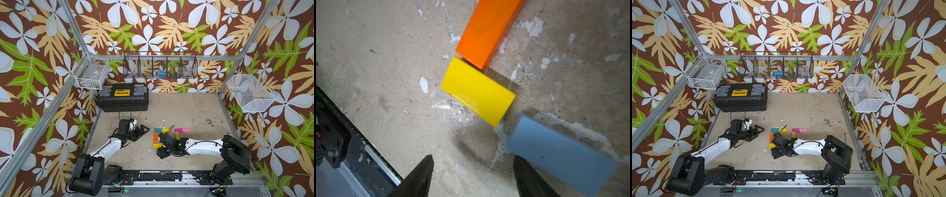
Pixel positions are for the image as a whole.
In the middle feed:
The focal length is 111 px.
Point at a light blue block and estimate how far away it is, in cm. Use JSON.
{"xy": [560, 153], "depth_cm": 7.7}
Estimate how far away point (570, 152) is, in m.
0.075
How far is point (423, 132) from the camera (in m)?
0.134
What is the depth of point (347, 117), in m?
0.184
